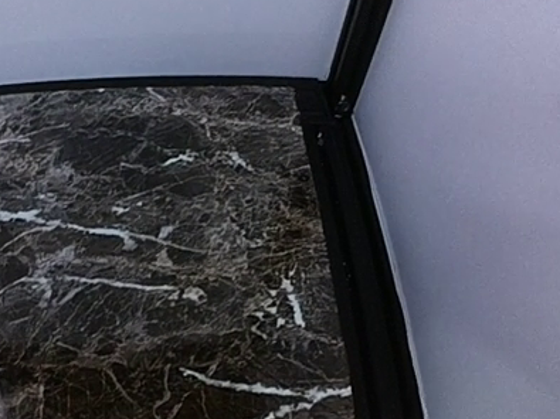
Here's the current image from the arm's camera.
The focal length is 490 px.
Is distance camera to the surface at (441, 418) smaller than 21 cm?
no
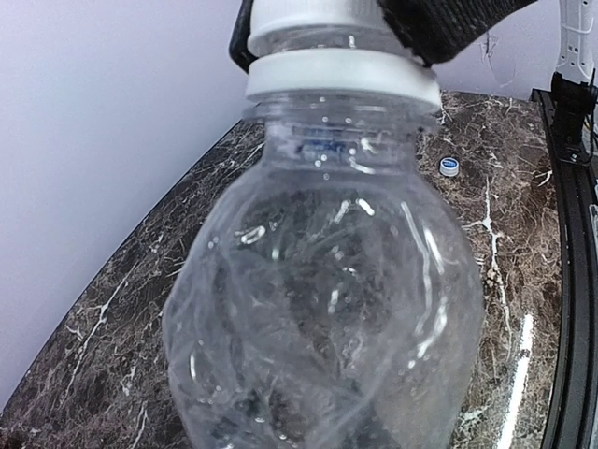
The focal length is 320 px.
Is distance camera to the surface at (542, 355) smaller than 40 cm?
yes
